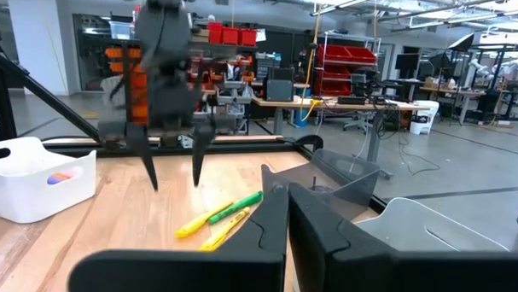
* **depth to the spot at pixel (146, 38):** 0.32 metres
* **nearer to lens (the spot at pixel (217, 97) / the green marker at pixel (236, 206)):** The green marker at pixel (236, 206)
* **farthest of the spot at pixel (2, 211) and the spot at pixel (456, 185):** The spot at pixel (456, 185)
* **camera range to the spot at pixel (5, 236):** 0.38 metres
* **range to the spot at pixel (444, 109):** 5.45 metres
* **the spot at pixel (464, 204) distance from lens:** 2.56 metres
